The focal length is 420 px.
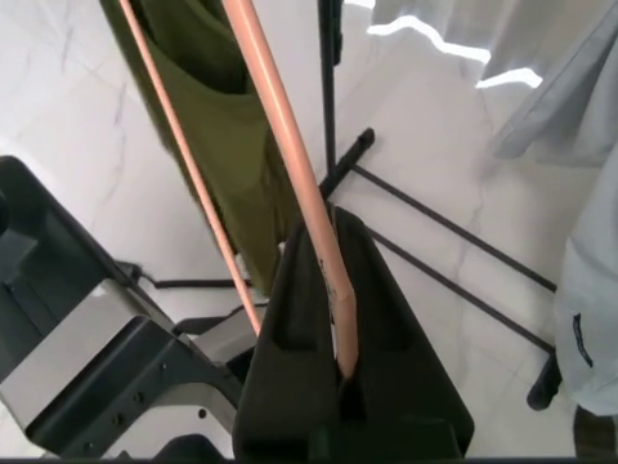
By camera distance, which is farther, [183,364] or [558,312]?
[558,312]

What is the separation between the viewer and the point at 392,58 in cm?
137.3

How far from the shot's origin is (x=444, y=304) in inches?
42.29

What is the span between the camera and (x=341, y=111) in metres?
1.310

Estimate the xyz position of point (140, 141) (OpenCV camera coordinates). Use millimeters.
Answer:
(-525, -284, 1267)

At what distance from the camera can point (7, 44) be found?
1448 millimetres

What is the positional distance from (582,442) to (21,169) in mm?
1150

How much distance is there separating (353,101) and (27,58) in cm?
116.9

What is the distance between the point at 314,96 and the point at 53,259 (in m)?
1.083

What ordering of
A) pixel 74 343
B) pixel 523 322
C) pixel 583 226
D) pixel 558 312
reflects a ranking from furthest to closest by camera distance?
1. pixel 523 322
2. pixel 558 312
3. pixel 583 226
4. pixel 74 343

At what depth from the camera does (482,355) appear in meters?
1.025

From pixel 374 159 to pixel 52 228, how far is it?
0.975m

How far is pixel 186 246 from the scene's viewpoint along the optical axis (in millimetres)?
1126

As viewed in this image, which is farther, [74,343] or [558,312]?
[558,312]

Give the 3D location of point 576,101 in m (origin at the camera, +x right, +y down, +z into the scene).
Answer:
(0.434, -0.213, 0.685)

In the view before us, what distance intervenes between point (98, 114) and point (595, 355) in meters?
1.438

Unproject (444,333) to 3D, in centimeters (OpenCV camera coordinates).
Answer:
(33.9, 25.3, 104.9)

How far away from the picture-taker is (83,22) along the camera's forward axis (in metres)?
1.461

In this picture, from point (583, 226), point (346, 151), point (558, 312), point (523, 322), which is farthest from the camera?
point (346, 151)

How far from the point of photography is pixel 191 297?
3.514 feet

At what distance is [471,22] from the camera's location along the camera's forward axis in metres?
1.273

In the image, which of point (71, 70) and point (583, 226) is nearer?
point (583, 226)

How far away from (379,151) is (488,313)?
54.4 cm
